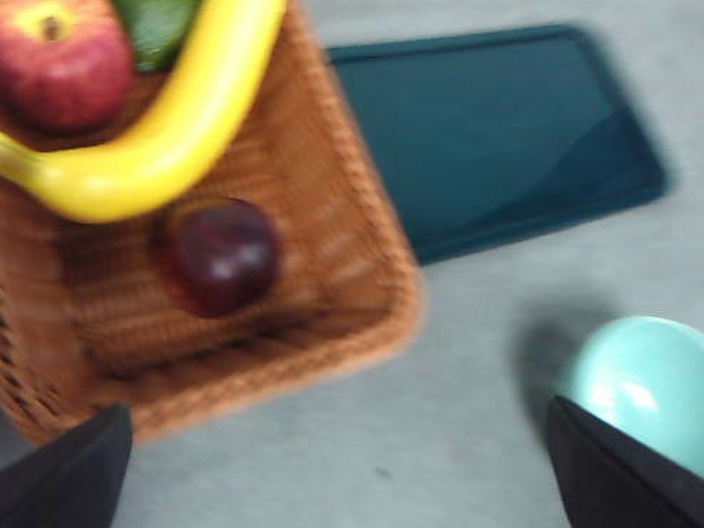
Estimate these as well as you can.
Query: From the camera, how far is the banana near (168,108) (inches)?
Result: approx. 13 in
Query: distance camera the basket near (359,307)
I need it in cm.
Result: approx. 34 cm
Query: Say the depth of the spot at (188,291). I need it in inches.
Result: approx. 12 in
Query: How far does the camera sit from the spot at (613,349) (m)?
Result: approx. 0.41 m
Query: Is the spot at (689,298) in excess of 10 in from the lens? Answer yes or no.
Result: yes
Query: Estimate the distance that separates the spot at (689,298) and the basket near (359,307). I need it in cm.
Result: approx. 27 cm
